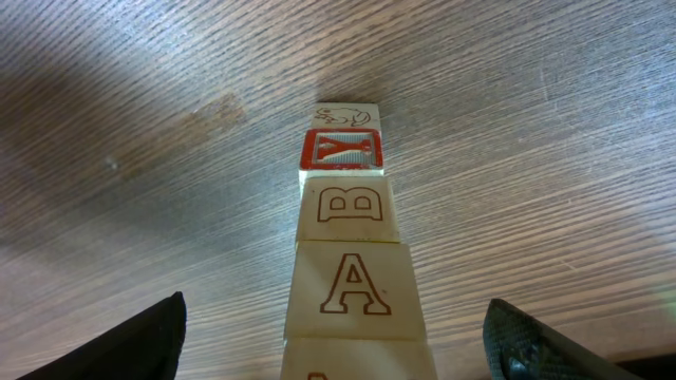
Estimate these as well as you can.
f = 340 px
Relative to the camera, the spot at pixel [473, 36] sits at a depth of 14.5 cm.
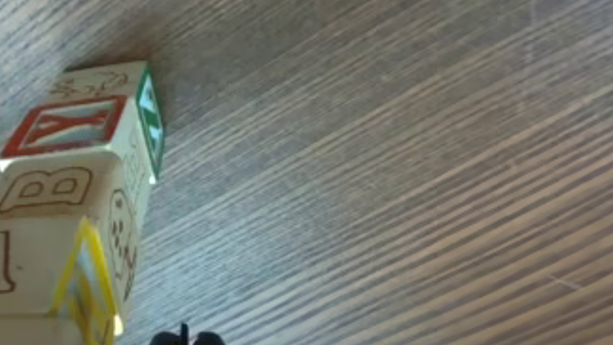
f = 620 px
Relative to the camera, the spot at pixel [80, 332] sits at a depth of 9.7 cm.
